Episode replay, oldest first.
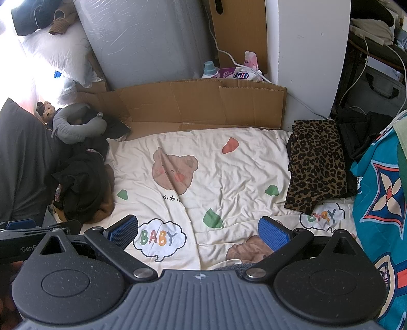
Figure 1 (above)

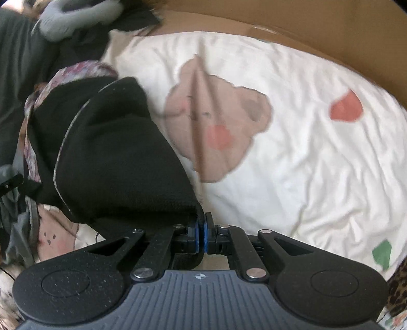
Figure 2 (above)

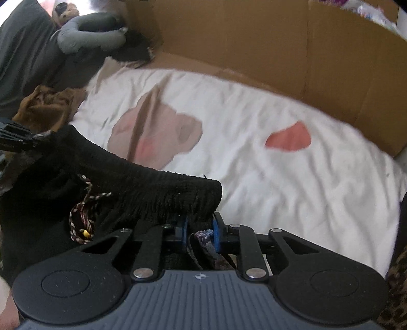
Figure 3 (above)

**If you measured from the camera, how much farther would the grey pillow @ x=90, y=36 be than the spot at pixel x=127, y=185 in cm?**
27.4 cm

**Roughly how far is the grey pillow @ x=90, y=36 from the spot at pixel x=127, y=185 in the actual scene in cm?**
60.0 cm

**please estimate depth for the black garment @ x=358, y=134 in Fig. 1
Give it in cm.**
56.6 cm

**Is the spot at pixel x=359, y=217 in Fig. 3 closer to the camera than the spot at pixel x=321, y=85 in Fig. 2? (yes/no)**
Yes

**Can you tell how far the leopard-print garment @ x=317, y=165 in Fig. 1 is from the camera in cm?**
54.6 cm

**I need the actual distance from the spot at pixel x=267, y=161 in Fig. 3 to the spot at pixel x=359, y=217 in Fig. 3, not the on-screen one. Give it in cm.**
14.9 cm

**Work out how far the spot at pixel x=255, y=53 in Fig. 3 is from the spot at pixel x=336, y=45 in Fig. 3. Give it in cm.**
18.5 cm

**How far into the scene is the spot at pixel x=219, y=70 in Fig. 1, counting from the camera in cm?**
69.1 cm

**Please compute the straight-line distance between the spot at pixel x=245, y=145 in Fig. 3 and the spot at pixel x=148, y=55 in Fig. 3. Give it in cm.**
52.5 cm

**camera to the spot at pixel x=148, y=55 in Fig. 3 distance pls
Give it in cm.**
57.1 cm

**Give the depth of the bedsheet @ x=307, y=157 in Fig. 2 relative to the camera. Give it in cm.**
25.1 cm

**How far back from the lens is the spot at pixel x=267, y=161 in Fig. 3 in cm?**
25.1 cm

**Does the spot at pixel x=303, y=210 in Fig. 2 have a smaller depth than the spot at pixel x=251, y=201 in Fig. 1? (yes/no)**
Yes

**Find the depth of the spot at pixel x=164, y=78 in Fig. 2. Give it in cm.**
34.9 cm

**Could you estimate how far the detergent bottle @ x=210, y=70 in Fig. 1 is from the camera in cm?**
75.3 cm

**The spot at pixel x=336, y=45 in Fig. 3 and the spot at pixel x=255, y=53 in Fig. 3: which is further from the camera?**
The spot at pixel x=255, y=53 in Fig. 3

